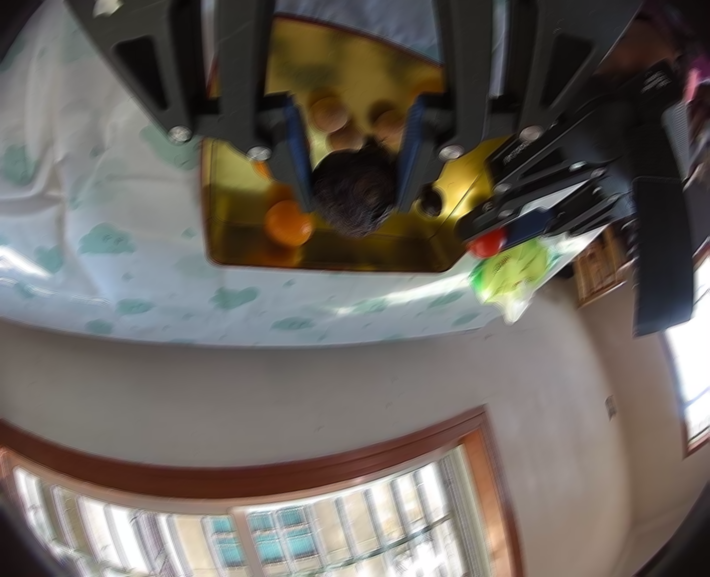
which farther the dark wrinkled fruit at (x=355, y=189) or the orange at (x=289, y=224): The orange
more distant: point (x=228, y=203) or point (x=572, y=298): Point (x=572, y=298)
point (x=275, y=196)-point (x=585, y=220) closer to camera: Point (x=585, y=220)
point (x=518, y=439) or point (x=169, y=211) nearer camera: Point (x=169, y=211)
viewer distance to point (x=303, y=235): 0.22 metres
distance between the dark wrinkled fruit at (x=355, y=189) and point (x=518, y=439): 1.08 metres
